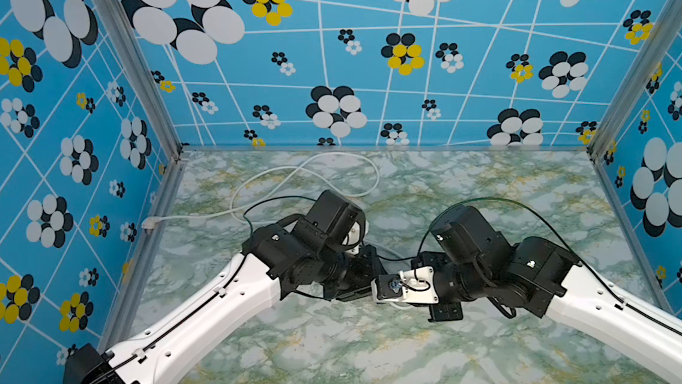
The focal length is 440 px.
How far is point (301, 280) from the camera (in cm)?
54.7
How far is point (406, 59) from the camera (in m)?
1.063
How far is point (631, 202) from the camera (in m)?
1.121
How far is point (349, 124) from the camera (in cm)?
122.0
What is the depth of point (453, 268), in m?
0.614
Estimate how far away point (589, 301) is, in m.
0.472
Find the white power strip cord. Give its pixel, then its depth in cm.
(148, 223), 107.9 cm
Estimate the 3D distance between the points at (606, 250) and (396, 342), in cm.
54.3
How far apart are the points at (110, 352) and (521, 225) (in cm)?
90.9
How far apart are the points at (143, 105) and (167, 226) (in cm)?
31.3
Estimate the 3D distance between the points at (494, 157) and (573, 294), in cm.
77.3
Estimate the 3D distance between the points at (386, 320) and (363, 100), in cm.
56.4
